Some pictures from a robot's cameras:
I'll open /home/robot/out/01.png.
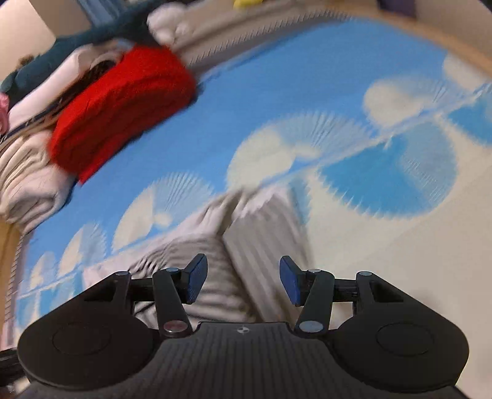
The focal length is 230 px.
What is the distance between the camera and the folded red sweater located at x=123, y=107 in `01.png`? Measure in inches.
22.1 in
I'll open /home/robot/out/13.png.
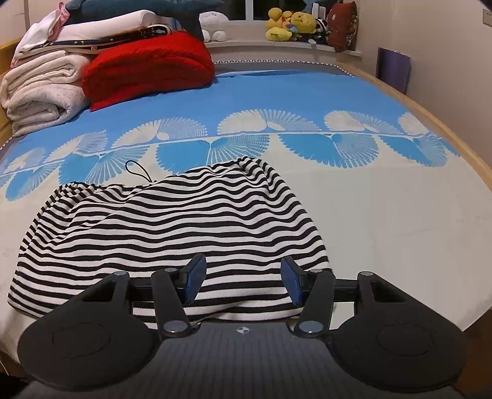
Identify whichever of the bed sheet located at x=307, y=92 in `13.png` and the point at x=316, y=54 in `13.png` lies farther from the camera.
the point at x=316, y=54 in `13.png`
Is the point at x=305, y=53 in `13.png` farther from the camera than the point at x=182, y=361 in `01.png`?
yes
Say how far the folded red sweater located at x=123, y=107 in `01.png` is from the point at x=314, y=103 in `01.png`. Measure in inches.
20.9 in
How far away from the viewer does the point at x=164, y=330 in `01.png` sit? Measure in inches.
2.2 in
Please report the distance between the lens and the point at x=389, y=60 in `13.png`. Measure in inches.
33.7 in
